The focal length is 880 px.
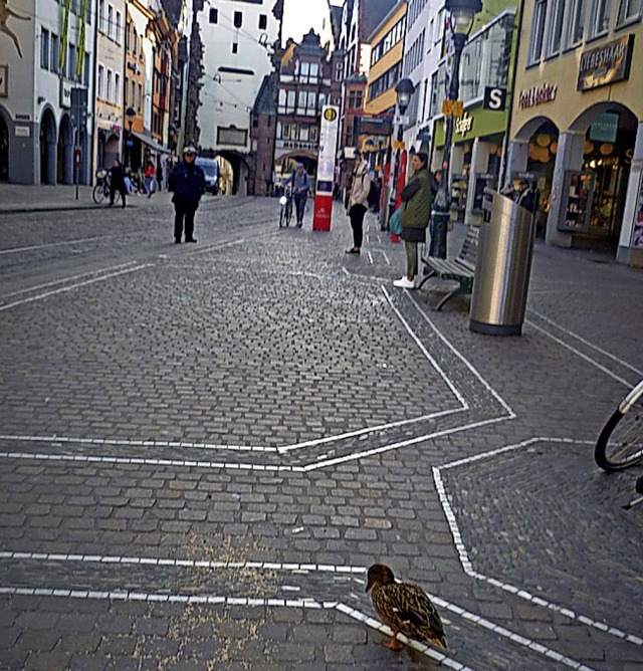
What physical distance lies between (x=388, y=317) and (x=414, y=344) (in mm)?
1504

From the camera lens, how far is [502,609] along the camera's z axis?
3.50m

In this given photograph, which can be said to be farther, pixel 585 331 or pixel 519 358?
pixel 585 331

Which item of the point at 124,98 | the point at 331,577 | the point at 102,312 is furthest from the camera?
the point at 124,98

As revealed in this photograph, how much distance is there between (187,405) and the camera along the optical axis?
6066 mm

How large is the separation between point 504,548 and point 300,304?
276 inches

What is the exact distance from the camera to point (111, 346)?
25.4 ft

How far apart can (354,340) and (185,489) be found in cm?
443

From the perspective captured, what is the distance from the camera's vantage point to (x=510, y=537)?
419cm

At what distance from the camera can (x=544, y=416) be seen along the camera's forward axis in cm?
639

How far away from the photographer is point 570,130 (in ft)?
79.3

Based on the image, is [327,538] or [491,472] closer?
[327,538]

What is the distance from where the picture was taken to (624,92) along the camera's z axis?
20844mm

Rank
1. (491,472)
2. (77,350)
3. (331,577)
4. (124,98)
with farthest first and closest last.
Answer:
(124,98) → (77,350) → (491,472) → (331,577)

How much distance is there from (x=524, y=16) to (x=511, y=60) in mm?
1512

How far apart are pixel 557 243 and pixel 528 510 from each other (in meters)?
21.6

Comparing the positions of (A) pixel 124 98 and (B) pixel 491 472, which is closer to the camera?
(B) pixel 491 472

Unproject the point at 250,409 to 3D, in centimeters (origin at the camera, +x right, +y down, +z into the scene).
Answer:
(-49, 51, 607)

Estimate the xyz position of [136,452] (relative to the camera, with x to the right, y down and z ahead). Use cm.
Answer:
(-107, 67, 506)

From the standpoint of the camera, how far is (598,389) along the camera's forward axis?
731 cm

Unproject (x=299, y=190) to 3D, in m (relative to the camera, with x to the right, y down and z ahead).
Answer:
(-0.66, -4.45, 26.94)

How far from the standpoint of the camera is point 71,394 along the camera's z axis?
617 centimetres

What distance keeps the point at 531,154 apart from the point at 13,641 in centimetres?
2871
